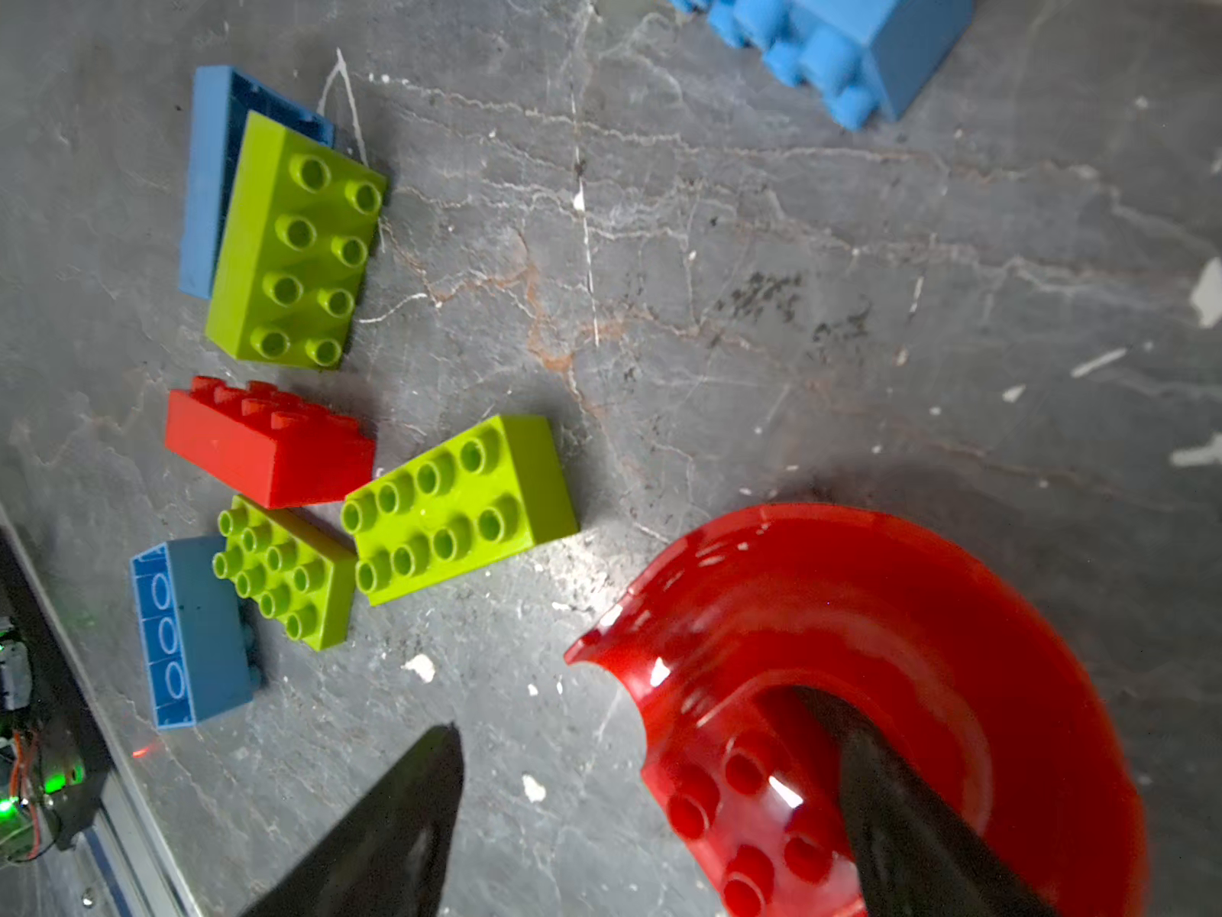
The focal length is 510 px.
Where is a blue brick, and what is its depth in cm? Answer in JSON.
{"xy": [864, 49], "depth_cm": 7.8}
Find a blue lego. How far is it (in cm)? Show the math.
Location: (198, 641)
Opposite edges: (142, 639), (243, 623)
Span in pixels = √((243 - 142)² + (639 - 623)²) = 102 px
Real span ≈ 4.0 cm
Distance from the camera = focal length · real span / span in pixels = 510 · 4.0 / 102 = 20.0 cm
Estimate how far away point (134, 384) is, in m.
0.249
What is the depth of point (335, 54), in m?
0.174
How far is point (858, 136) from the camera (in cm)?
10.5
